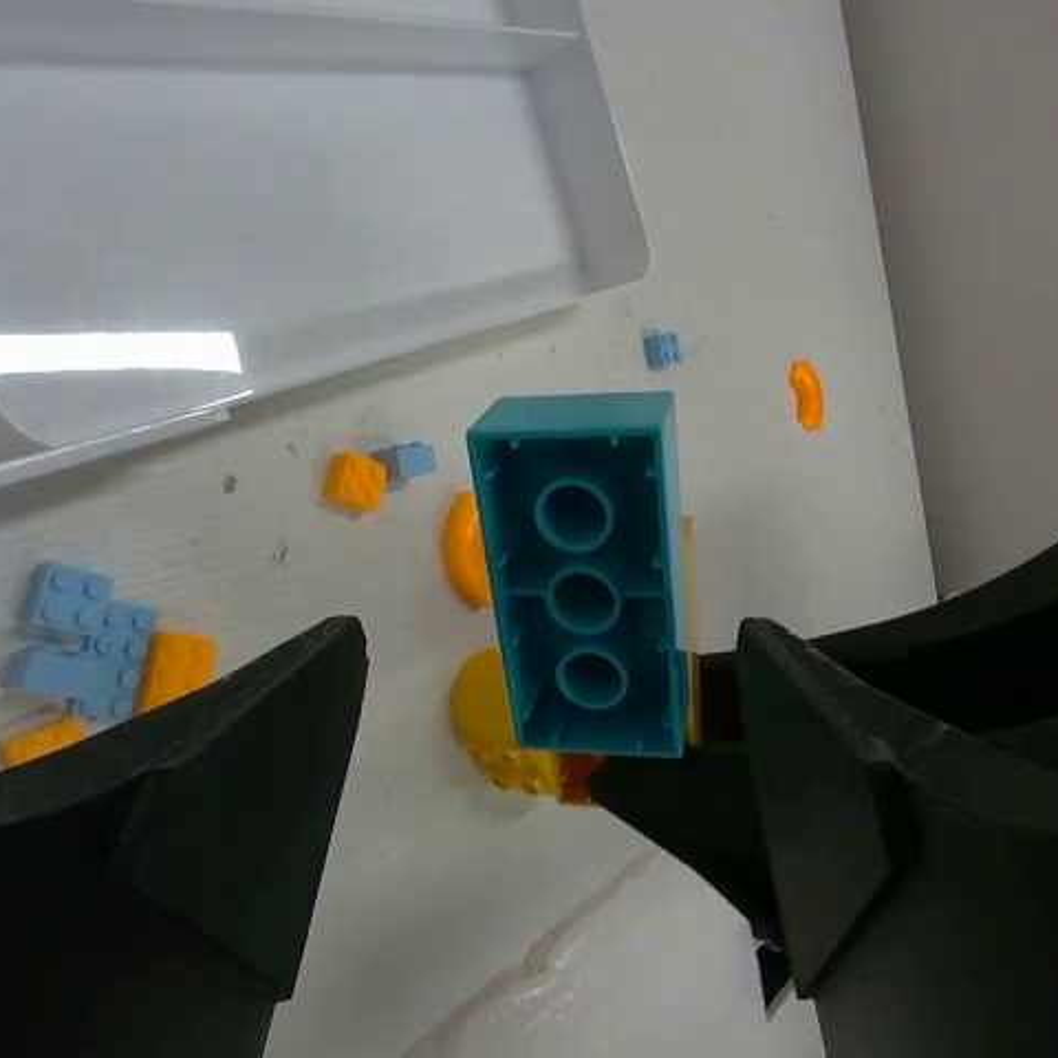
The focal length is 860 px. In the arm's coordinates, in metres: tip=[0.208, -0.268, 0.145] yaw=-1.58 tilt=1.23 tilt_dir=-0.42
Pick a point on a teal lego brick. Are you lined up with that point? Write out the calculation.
Teal lego brick: pixel (578, 468)
Where the gripper would land if it went straight down: (561, 635)
Error right in the image ≈ -0.009 m
Error up in the image ≈ 0.025 m
Image right, in the arm's axes = (cos(yaw), sin(yaw)) = (cos(-1.58), sin(-1.58)) = (-0.009, -1.000)
Image up, in the arm's axes = (-sin(yaw), cos(yaw)) = (1.000, -0.009)
Move = error right * image right + error up * image up = -0.009 * (-0.009, -1.000) + 0.025 * (1.000, -0.009) = (0.025, 0.009) m
Target = tip + move = (0.208, -0.268) + (0.025, 0.009) = (0.233, -0.259) m
Length of the move = sqrt(0.025^2 + 0.009^2) = 0.027 m
Lined up (within 0.02 m)? 0.027 >= 0.02, so no
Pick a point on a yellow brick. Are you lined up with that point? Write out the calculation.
Yellow brick: pixel (353, 474)
Where the gripper would land if it went straight down: (561, 635)
Error right in the image ≈ 0.044 m, ignoring height (the point only appears left of the landing spot because of the viewpoint)
Error up in the image ≈ 0.057 m
Image right, in the arm's axes = (cos(yaw), sin(yaw)) = (cos(-1.58), sin(-1.58)) = (-0.009, -1.000)
Image up, in the arm's axes = (-sin(yaw), cos(yaw)) = (1.000, -0.009)
Move = error right * image right + error up * image up = 0.044 * (-0.009, -1.000) + 0.057 * (1.000, -0.009) = (0.057, -0.045) m
Target = tip + move = (0.208, -0.268) + (0.057, -0.045) = (0.265, -0.313) m
Length of the move = sqrt(0.057^2 + (-0.045)^2) = 0.073 m
Lined up (within 0.02 m)? 0.073 >= 0.02, so no
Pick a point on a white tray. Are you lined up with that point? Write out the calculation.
White tray: pixel (166, 214)
Where the gripper would land if it went straight down: (561, 635)
Error right in the image ≈ -0.019 m
Error up in the image ≈ 0.125 m
Image right, in the arm's axes = (cos(yaw), sin(yaw)) = (cos(-1.58), sin(-1.58)) = (-0.009, -1.000)
Image up, in the arm's axes = (-sin(yaw), cos(yaw)) = (1.000, -0.009)
Move = error right * image right + error up * image up = -0.019 * (-0.009, -1.000) + 0.125 * (1.000, -0.009) = (0.125, 0.018) m
Target = tip + move = (0.208, -0.268) + (0.125, 0.018) = (0.333, -0.250) m
Length of the move = sqrt(0.125^2 + 0.018^2) = 0.126 m
Lined up (within 0.02 m)? 0.126 >= 0.02, so no
